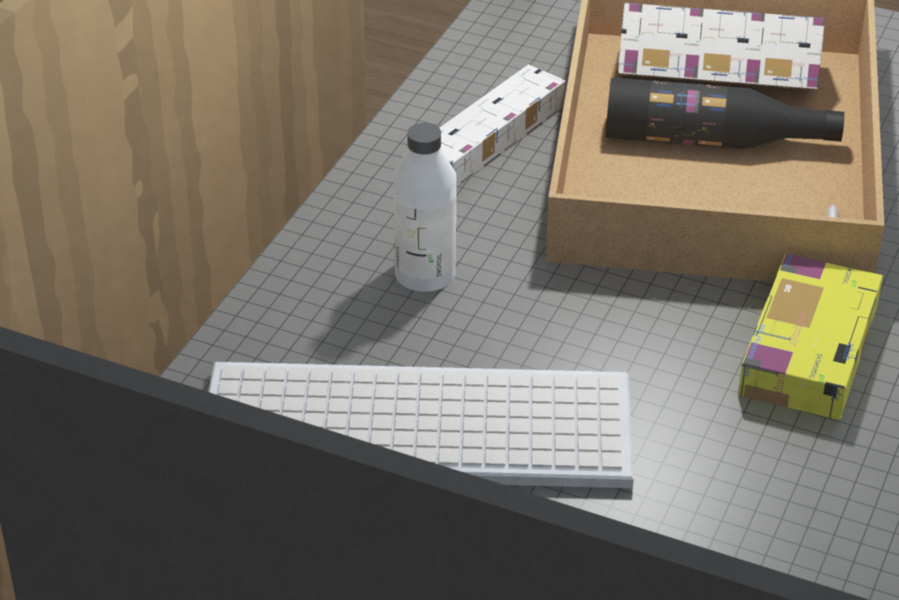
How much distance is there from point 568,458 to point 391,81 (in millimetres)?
1917

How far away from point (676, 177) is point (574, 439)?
15.72 inches

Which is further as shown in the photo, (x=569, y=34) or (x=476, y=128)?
(x=569, y=34)

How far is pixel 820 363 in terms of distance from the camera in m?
1.689

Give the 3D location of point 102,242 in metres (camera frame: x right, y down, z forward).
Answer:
(-0.355, -0.059, 2.043)

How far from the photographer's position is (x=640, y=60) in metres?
2.022

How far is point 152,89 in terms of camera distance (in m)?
2.054

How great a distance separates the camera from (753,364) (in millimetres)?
1688

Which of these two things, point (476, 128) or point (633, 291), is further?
point (476, 128)

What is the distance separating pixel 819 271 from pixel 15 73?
0.746m

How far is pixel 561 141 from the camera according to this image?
187.2cm

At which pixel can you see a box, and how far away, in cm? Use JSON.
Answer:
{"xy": [501, 120], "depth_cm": 197.0}

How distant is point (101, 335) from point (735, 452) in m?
0.748

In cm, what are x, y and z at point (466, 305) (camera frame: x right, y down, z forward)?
(1.5, 0.5, 180.5)

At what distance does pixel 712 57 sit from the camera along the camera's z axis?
2.014 meters

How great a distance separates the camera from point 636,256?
183.6 centimetres

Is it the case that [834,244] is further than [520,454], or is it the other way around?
[834,244]

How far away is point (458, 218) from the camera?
1904 mm
